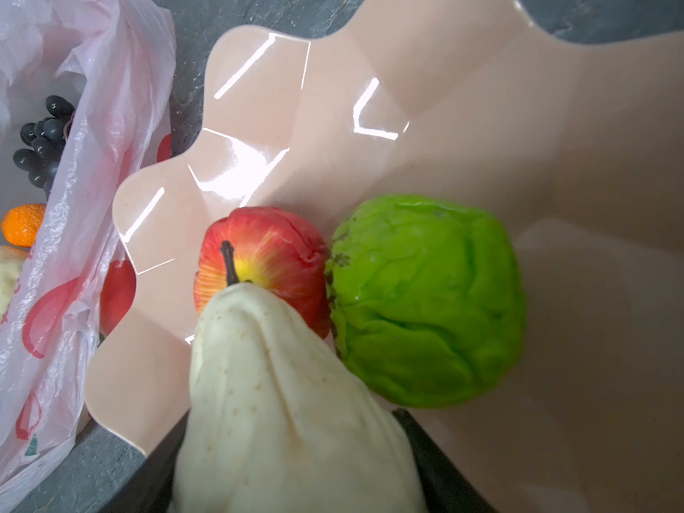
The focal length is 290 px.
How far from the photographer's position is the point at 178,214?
0.16 metres

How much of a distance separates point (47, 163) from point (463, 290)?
1.147ft

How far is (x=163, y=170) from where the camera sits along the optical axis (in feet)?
0.50

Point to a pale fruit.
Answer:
(277,377)

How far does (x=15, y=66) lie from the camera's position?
17.9cm

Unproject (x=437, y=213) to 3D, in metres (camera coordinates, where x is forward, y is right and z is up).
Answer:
(0.095, 0.029, 0.013)

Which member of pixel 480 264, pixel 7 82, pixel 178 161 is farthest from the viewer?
pixel 7 82

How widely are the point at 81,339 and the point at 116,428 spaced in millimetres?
82

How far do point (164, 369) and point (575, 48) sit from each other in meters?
0.21

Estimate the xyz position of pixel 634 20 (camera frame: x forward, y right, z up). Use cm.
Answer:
(14.7, 12.6, 9.7)

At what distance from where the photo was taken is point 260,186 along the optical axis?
16.8cm

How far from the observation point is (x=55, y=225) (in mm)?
147

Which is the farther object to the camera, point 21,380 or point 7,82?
point 7,82

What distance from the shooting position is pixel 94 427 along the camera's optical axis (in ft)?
0.71

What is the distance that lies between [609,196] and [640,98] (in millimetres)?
26

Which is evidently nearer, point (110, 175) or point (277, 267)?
point (277, 267)

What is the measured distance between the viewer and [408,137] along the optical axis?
0.477 feet

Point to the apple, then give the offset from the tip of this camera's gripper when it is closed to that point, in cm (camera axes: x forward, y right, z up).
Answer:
(263, 248), offset (1.5, -1.6, 5.3)

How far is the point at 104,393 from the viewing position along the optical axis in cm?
12.8
